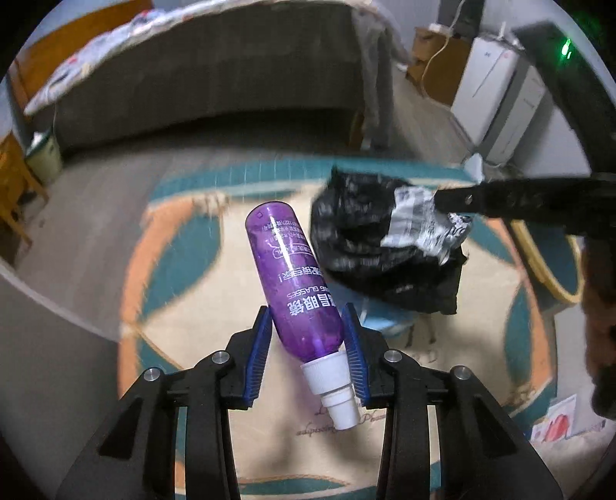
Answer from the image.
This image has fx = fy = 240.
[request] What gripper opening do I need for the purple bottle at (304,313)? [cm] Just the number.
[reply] 3.0
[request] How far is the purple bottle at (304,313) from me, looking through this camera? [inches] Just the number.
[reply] 4.0
